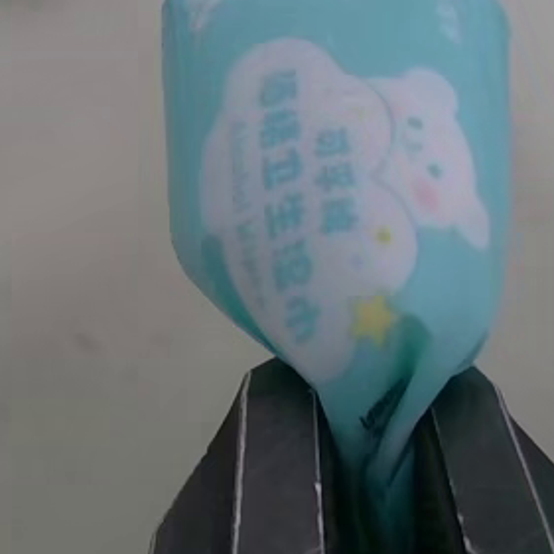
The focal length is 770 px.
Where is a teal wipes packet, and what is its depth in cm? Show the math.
Pixel: (336, 79)
Edge pixels: (194, 281), (502, 273)
Span in pixels = √((502 − 194)² + (281 − 273)²) = 308 px
Real span ≈ 3.1 cm
Distance from the camera = focal length × real span / span in pixels = 770 × 3.1 / 308 = 7.8 cm
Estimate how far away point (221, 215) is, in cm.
7.9
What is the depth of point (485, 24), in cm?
9.1
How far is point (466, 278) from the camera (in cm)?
7.4
